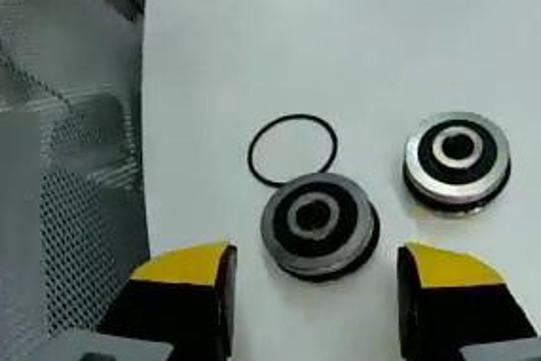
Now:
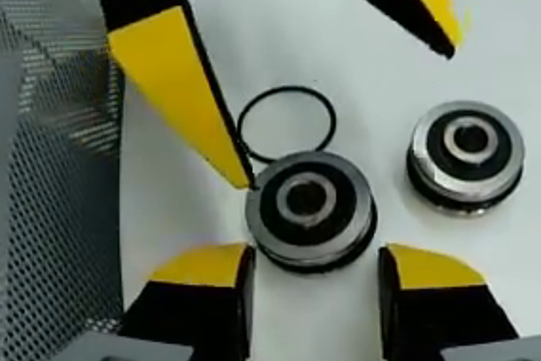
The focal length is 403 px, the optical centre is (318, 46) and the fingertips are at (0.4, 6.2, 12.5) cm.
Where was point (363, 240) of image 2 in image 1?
[367, 247]
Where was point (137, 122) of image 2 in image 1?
[156, 160]
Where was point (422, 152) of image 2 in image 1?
[415, 163]
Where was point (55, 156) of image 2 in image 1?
[84, 199]
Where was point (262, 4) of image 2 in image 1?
[263, 40]
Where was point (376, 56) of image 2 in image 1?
[369, 76]
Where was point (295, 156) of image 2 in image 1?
[301, 179]
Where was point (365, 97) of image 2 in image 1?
[361, 116]
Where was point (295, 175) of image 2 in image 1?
[302, 196]
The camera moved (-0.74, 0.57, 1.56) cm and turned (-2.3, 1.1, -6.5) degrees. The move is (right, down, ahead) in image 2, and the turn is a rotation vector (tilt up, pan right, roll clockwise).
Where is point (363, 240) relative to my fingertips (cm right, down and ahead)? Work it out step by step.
In image 1: (367, 247)
Lens distortion: large, but it has little effect on this depth
Corrected for the turn = (367, 247) rotated by (2.3, -1.1, 6.5) degrees = (337, 231)
Parallax in x = 337 - 363 = -26 px
Pixels from centre = 337 - 318 = 19 px
Depth = (focal length × move right - pixels from centre × move ahead) / parallax = (403 × (-0.74) - 19 × 1.56) / (-26) = (-298.22 - 29.64) / (-26) = -327.86 / (-26) = 12.6 cm
Right of the camera ≈ 1.5 cm
Down from the camera ≈ 6.6 cm
From the fingertips = (right, down, depth) - fingertips = (1.5, 6.6, 12.6) - (0.4, 6.2, 12.5) = (1.1, 0.4, 0.1) cm
Is that point where the fingertips would close? yes
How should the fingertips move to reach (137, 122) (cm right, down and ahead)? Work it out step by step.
In image 1: (156, 160)
Lens distortion: too large to triangulate
Depth by eye ≈ 18.1 cm
Right of the camera ≈ -8.9 cm
Down from the camera ≈ 3.7 cm
From the fingertips = (right, down, depth) - fingertips = (-8.9, 3.7, 18.1) - (0.4, 6.2, 12.5) = (-9.3, -2.5, 5.6) cm
Is that point where the fingertips would close? no
